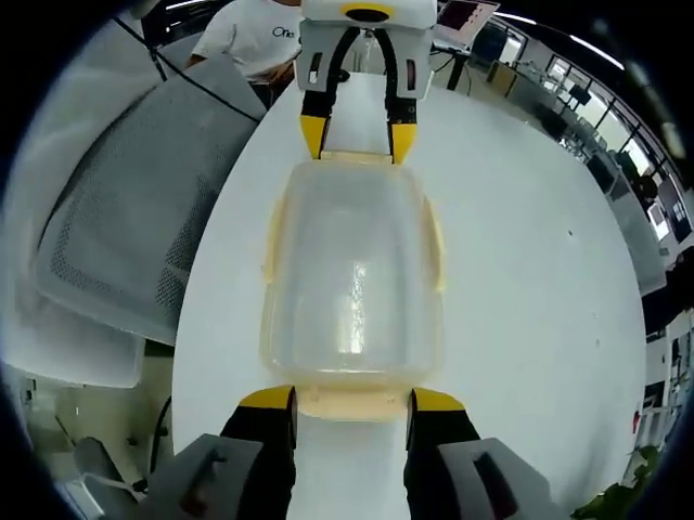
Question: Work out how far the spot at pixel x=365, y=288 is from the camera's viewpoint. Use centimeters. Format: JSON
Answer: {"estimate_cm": 18.9}

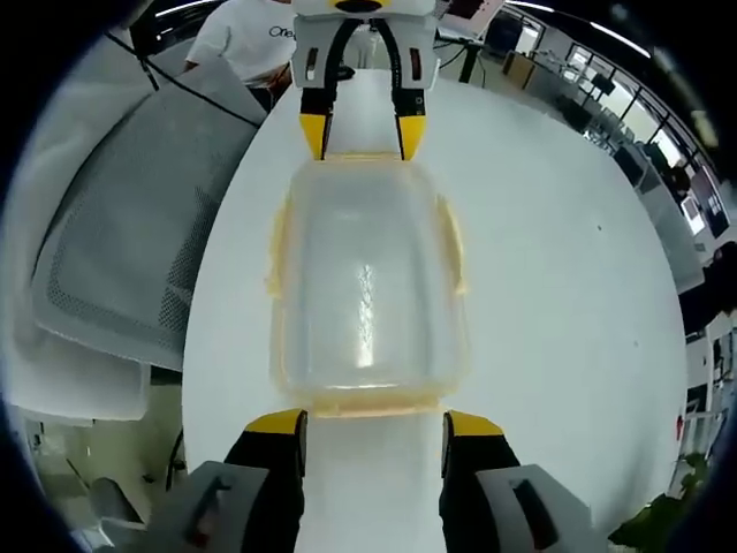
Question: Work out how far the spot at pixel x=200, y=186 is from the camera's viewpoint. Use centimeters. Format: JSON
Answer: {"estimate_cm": 23.7}

